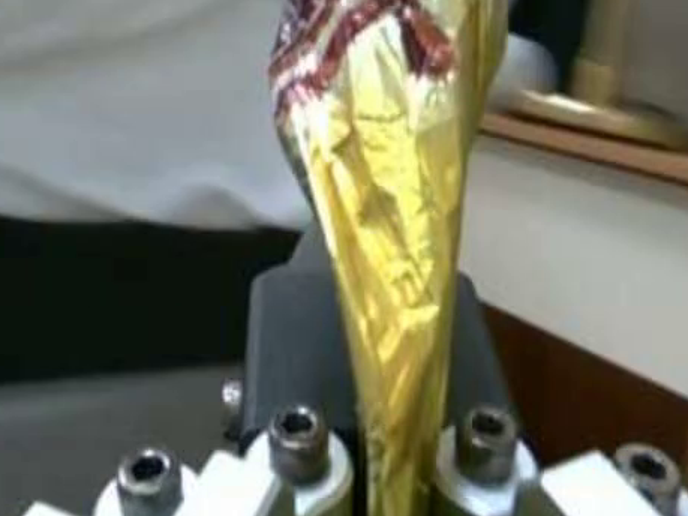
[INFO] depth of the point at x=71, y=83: 62 cm.
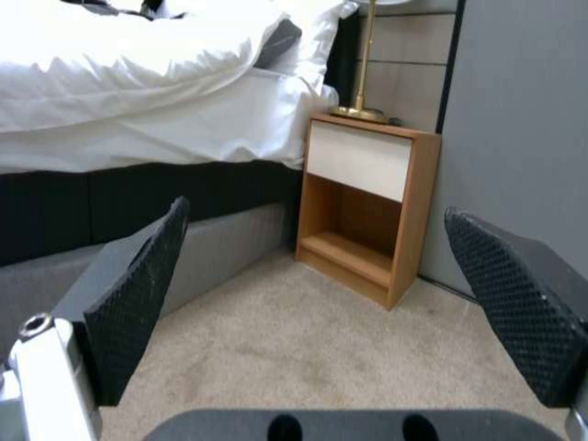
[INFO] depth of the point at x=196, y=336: 75 cm.
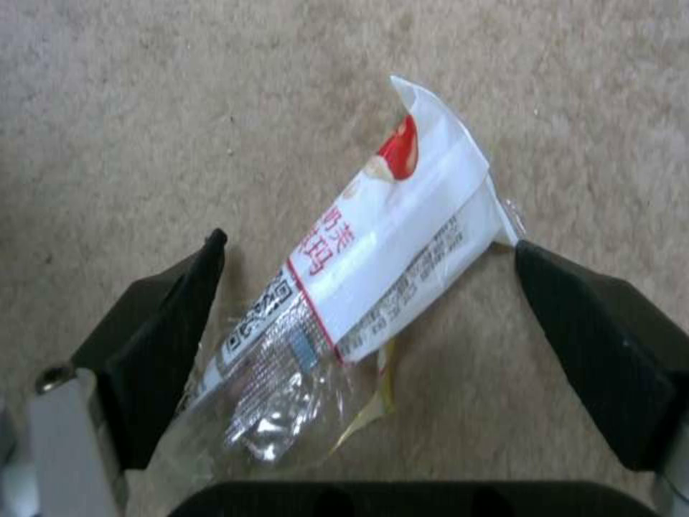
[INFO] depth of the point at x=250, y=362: 12 cm.
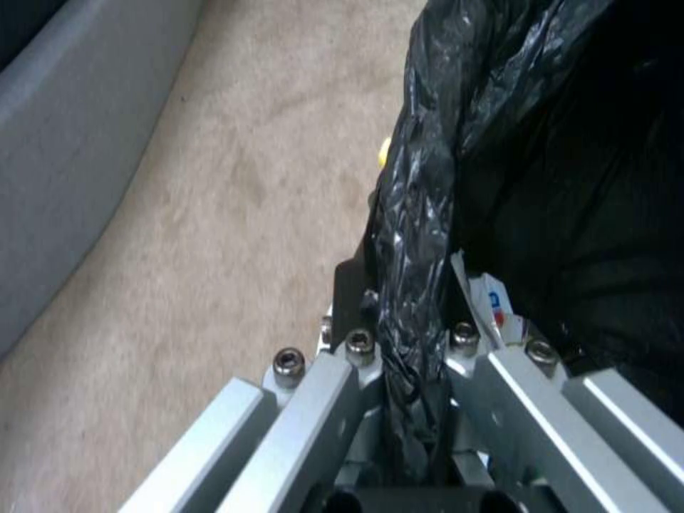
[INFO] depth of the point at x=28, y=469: 38 cm.
